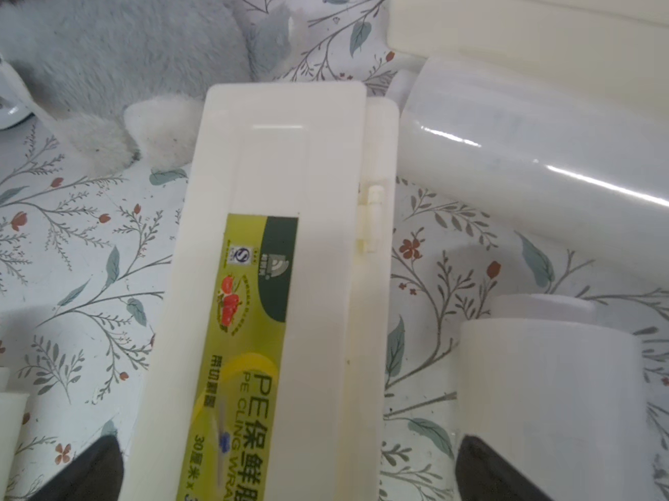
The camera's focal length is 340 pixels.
- What is the depth value of the point at (536,43)?
- Around 241 mm
- Estimate the true distance between the point at (617,224) and the point at (500,235).
- Around 54 mm
- How far apart, point to point, are the point at (491,111) and the point at (60,457)?
- Around 313 mm
- Tell me which of the point at (573,409) and the point at (491,111) sits nearer to the lens.
- The point at (573,409)
- Of the point at (500,235) and the point at (617,224), which one is farther from the camera?
- The point at (500,235)
- camera to the point at (23,454) distance pls
- Around 196 mm
- Can you tell how far the point at (60,457) is from the camera?
- Around 195 mm
- Let me check the distance from the point at (573,409) to the point at (23,454).
- Around 307 mm
